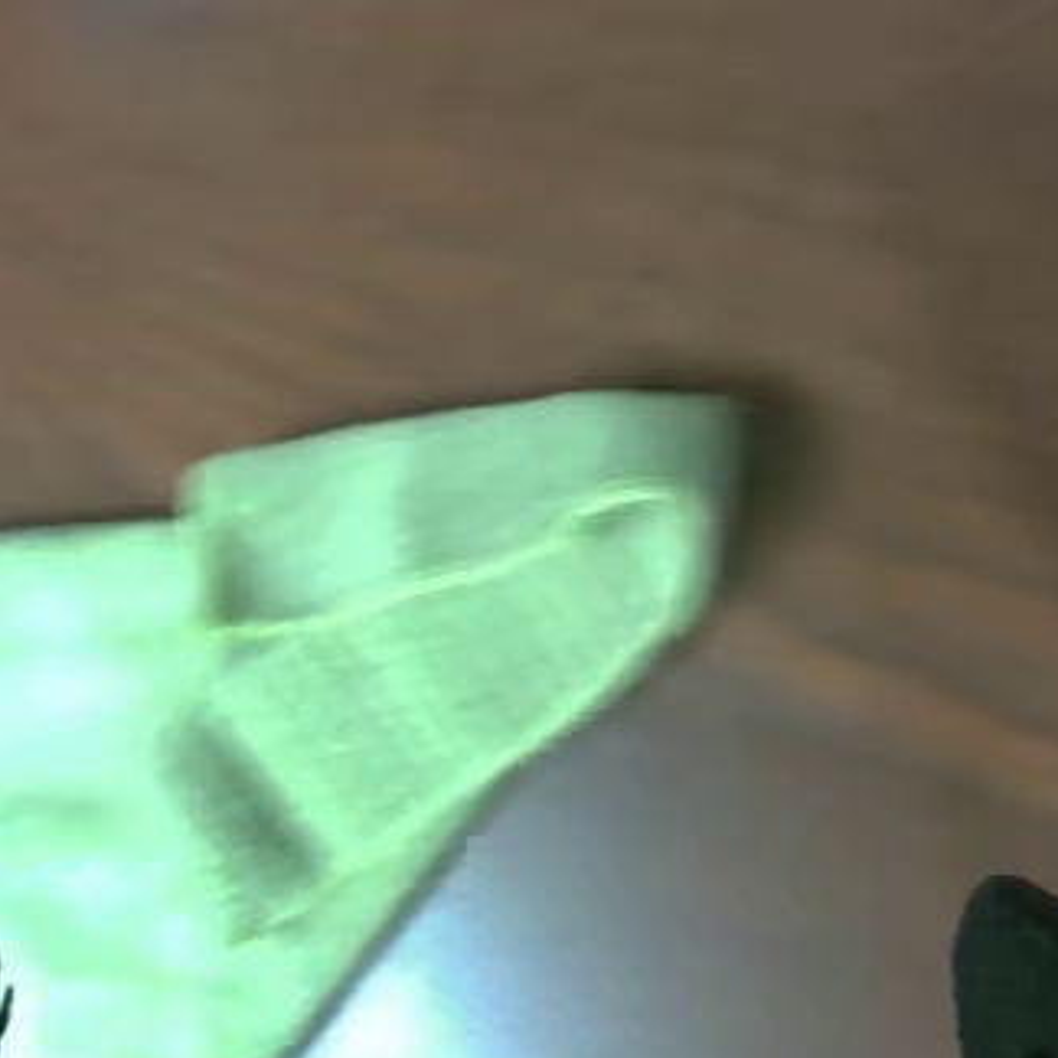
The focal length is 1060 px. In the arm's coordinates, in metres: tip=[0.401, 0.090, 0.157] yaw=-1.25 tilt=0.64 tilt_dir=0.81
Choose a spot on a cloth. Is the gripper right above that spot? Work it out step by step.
Cloth: at (223, 697)
Going straight down, the gripper lands at: (691, 817)
Offset right in the image ≈ -0.119 m
Offset up in the image ≈ 0.028 m
Image right, in the arm's axes = (cos(yaw), sin(yaw)) = (cos(-1.25), sin(-1.25)) = (0.315, -0.949)
Image up, in the arm's axes = (-sin(yaw), cos(yaw)) = (0.949, 0.315)
Move = offset right × image right + offset up × image up = -0.119 × (0.315, -0.949) + 0.028 × (0.949, 0.315) = (-0.011, 0.122) m
Target = tip + move = (0.401, 0.090) + (-0.011, 0.122) = (0.390, 0.212) m
Distance to move = √((-0.011)² + 0.122²) = 0.122 m
Lined up (within 0.02 m)? 0.122 ≥ 0.02, so no
